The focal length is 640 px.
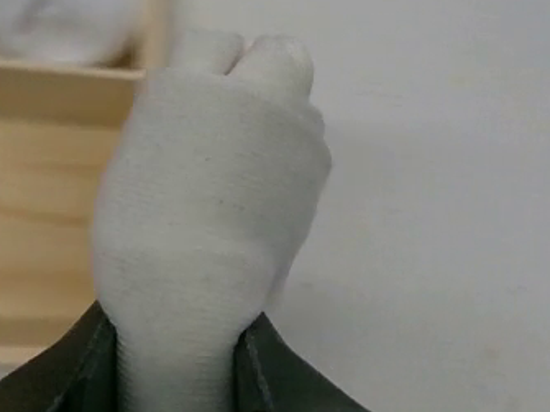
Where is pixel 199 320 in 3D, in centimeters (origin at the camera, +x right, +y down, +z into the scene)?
(-1.3, 2.0, 11.1)

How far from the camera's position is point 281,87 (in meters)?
0.126

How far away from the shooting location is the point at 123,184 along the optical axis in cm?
11.6

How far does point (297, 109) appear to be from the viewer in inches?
4.89

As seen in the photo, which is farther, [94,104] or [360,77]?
[360,77]

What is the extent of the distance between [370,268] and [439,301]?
0.041 meters

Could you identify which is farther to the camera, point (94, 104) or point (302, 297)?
point (302, 297)

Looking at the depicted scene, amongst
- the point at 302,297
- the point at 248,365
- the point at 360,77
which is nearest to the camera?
the point at 248,365

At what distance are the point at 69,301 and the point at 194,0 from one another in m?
0.170

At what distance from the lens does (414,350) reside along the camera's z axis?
325 mm

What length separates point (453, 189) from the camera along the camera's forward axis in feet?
1.185

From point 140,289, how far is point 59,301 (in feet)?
0.567

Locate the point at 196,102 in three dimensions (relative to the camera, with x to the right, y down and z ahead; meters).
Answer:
(-0.014, -0.019, 0.117)

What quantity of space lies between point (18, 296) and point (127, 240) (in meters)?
0.174

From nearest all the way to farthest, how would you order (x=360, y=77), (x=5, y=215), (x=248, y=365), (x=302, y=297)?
(x=248, y=365) < (x=5, y=215) < (x=302, y=297) < (x=360, y=77)

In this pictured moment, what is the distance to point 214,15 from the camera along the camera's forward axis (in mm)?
339

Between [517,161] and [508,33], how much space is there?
0.084m

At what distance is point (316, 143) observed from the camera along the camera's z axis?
0.126m

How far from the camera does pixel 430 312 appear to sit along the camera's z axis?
13.18 inches

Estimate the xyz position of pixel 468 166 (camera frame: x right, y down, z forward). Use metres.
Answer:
(0.106, -0.022, 0.369)

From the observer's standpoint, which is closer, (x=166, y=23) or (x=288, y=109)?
(x=288, y=109)

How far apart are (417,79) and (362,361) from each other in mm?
163

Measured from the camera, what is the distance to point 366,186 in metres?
0.343
